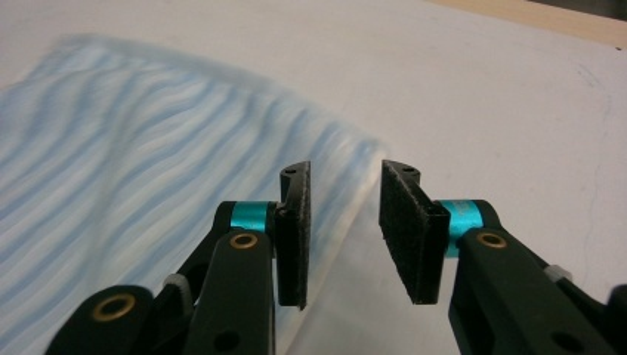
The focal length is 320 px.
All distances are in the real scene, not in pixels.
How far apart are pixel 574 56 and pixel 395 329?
0.672ft

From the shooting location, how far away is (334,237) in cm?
14.4

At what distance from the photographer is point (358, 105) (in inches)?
7.42

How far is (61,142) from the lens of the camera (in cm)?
18.5

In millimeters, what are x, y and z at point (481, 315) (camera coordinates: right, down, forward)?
(34, 28, 65)

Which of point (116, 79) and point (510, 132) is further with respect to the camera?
point (116, 79)

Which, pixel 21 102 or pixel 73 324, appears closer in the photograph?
pixel 73 324

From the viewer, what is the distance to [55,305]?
0.433 ft

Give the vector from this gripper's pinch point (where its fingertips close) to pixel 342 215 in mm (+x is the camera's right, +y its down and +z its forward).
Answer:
(5, 11, 38)

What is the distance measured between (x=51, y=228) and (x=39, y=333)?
49 mm

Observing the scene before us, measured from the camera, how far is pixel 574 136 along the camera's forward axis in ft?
0.549

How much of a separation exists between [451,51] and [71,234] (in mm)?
241

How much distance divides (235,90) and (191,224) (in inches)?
3.60

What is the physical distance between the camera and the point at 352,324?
0.124m

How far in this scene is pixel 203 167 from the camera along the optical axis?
0.556 feet

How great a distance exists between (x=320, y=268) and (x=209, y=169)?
0.078 metres

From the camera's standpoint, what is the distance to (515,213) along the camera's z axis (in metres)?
0.146

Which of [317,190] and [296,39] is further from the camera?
[296,39]

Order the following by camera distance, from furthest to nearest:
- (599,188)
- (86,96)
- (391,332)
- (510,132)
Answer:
(86,96) > (510,132) > (599,188) > (391,332)

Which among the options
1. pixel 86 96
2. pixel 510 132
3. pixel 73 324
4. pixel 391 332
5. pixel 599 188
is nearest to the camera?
pixel 73 324

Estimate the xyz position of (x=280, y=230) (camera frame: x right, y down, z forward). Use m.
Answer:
(-0.007, 0.012, 0.073)

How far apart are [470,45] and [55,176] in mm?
263

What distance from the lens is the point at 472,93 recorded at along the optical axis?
189mm

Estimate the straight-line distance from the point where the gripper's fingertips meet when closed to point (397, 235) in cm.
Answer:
2.7

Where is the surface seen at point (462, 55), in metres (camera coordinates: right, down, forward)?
(0.097, -0.079, 0.208)

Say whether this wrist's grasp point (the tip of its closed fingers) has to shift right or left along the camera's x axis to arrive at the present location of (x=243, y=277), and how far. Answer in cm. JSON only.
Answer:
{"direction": "left", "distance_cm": 2.1}

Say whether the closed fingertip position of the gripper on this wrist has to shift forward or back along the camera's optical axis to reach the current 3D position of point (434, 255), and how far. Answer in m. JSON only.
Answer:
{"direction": "back", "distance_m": 0.038}
